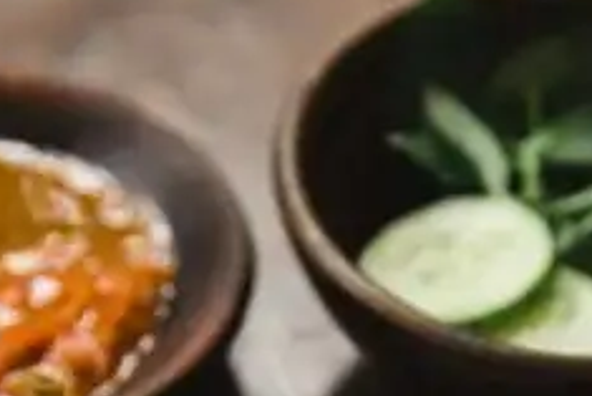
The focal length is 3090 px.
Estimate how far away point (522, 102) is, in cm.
75.5
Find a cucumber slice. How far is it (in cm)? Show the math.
Position in the image: (462, 258)
Edge pixels: (361, 268), (552, 248)
Apparent size = sqrt((552 - 361)^2 + (268 - 248)^2) = 192 px
Real size ≈ 4.4 cm
Distance = focal length * real size / apparent size = 3090 * 4.4 / 192 = 70.8 cm
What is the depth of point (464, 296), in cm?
69.5
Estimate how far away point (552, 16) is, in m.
0.752
